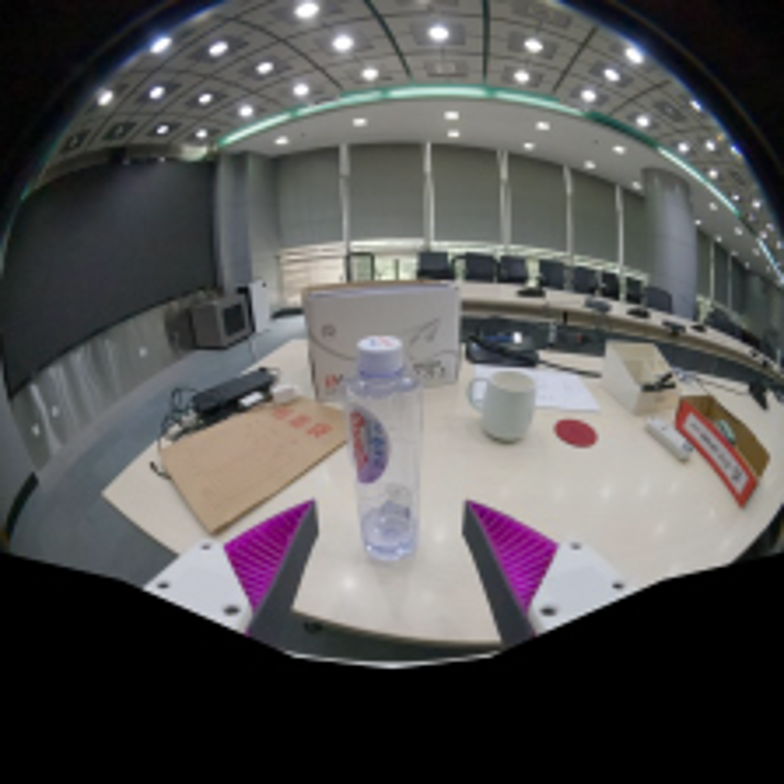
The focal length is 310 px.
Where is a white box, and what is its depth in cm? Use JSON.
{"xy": [425, 316], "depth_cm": 60.1}
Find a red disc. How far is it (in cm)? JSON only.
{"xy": [572, 432], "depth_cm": 49.9}
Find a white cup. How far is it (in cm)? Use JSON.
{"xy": [509, 407], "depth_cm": 45.4}
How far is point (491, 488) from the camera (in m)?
0.40
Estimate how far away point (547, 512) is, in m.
0.34
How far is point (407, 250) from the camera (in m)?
4.84
